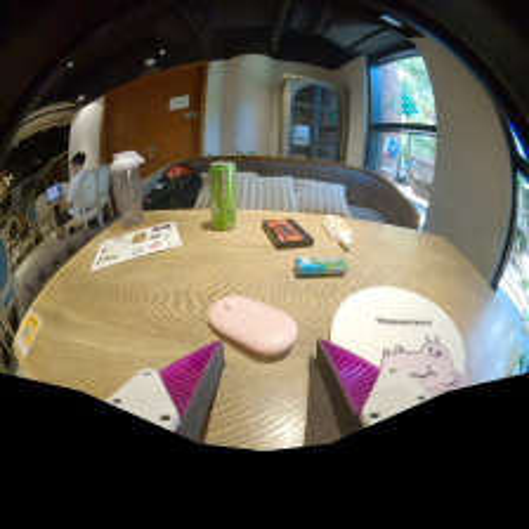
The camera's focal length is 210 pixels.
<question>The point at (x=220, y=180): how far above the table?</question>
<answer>0.115 m.</answer>
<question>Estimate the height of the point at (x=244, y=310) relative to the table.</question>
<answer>0.021 m.</answer>
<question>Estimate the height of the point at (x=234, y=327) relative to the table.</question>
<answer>0.018 m.</answer>
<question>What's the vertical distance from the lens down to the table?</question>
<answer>0.190 m.</answer>
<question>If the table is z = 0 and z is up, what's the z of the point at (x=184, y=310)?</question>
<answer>0.000 m.</answer>
